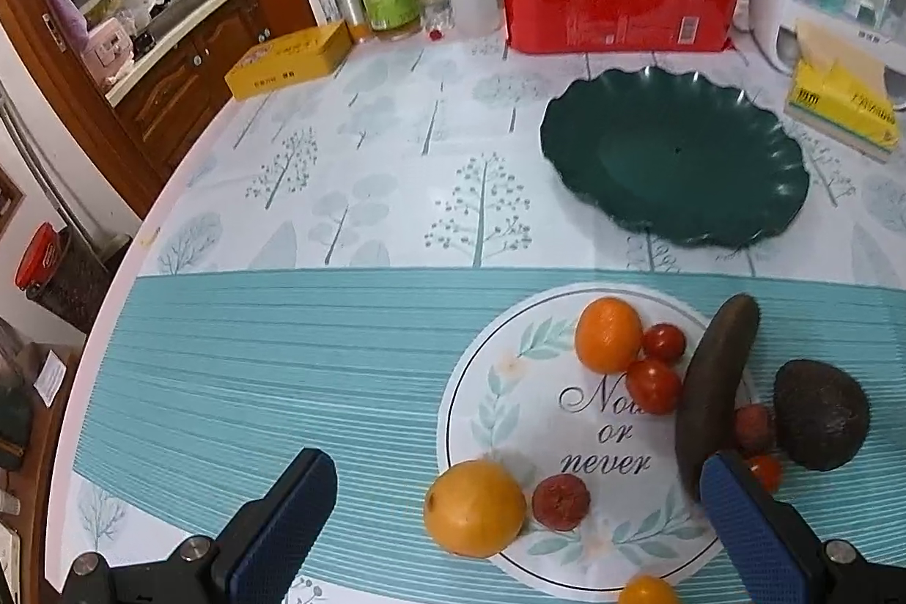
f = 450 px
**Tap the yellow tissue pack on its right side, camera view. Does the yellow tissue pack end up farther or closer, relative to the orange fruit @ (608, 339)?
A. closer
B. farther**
A. closer

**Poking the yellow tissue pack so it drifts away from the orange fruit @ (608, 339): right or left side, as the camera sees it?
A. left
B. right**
A. left

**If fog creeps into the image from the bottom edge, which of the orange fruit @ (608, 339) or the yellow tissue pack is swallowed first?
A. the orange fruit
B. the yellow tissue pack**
A. the orange fruit

